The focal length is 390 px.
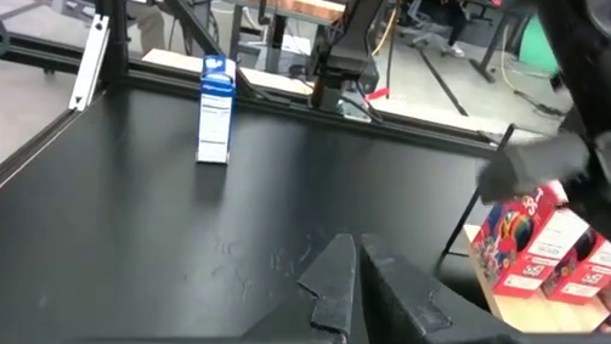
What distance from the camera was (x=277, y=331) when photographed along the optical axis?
0.192ft

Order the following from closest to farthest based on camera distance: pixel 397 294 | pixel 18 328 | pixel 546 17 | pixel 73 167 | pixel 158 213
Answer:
pixel 397 294
pixel 546 17
pixel 18 328
pixel 158 213
pixel 73 167

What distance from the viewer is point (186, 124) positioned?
61.8 centimetres

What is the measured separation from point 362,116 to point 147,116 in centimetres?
36.3

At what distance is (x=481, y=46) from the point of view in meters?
4.791

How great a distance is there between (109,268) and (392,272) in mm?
363

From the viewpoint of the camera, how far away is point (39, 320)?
32.0 centimetres

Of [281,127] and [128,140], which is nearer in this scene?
[128,140]

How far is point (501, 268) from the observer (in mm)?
376

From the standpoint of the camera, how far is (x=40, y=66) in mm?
662

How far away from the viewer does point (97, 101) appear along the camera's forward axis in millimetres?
623

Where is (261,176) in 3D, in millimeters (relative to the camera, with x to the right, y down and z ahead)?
(-59, 7, 544)

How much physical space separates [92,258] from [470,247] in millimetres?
392

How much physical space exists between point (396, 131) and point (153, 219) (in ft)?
1.506

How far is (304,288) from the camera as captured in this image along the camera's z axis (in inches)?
2.89

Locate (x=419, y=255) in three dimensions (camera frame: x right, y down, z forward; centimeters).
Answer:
(14.0, 10.3, 47.5)

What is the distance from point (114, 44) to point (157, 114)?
5.53 inches

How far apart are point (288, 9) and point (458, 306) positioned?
1722 mm

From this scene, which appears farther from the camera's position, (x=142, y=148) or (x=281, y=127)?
(x=281, y=127)

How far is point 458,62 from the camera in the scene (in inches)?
185.15

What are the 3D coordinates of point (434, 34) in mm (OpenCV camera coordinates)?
(1550, -1645, 4727)

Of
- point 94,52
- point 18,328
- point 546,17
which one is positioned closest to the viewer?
point 546,17

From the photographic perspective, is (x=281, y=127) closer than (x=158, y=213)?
No
